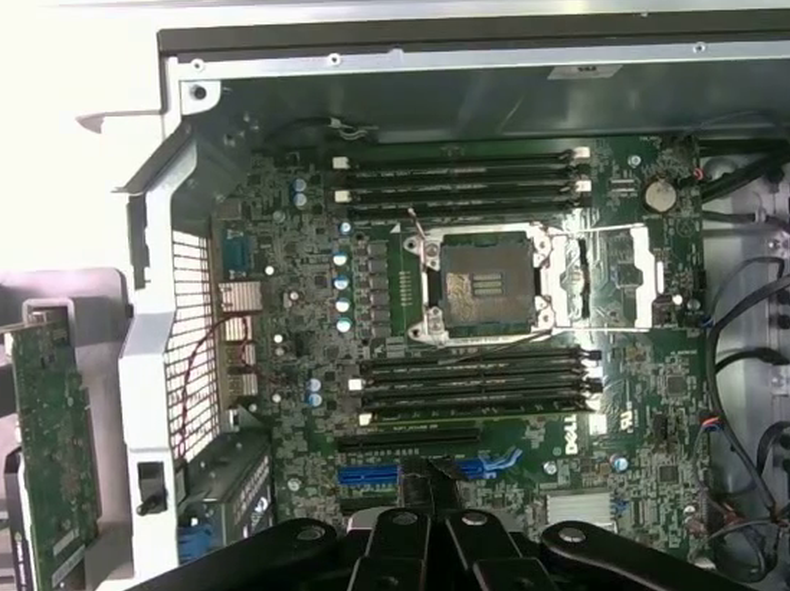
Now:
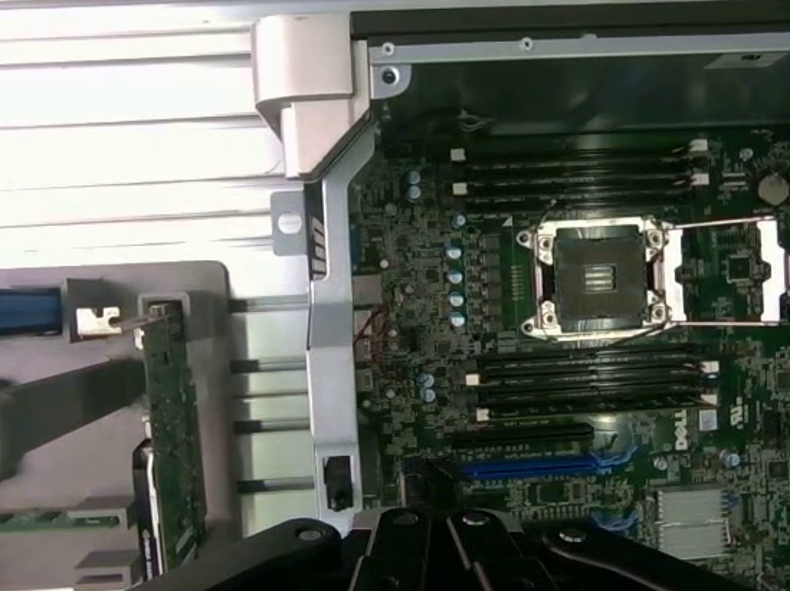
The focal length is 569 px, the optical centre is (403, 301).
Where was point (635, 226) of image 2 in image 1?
[522, 232]
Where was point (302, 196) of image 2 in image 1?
[129, 208]
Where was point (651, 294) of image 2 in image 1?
[538, 299]
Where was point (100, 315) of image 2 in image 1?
out of view
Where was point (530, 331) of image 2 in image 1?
[418, 336]
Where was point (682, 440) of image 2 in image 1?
[572, 445]
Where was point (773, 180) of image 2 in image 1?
[660, 187]
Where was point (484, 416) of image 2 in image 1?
[366, 420]
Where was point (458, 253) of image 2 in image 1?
[343, 260]
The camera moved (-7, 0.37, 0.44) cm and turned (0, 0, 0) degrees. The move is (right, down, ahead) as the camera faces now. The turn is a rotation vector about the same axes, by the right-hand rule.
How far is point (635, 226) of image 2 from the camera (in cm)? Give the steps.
Match in image 1: (522, 232)
Lens distortion: small
Corrected for the turn = (522, 232) rotated by (0, 0, 0) degrees = (522, 232)
Shift in x = 522 - 635 = -113 px
Pixels from centre = 522 - 403 = 119 px
Depth = (focal length × move right - pixels from centre × move ahead) / shift = (569 × (-7) - 119 × 0.44) / (-113) = (-3983 - 52.36) / (-113) = -4035.36 / (-113) = 35.7 cm
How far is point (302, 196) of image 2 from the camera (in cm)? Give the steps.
Match in image 1: (129, 208)
Lens distortion: small
Corrected for the turn = (129, 208) rotated by (0, 0, 0) degrees = (129, 208)
Shift in x = 129 - 302 = -173 px
Pixels from centre = 129 - 403 = -274 px
Depth = (focal length × move right - pixels from centre × move ahead) / shift = (569 × (-7) - (-274) × 0.44) / (-173) = (-3983 - (-120.56)) / (-173) = -3862.44 / (-173) = 22.3 cm
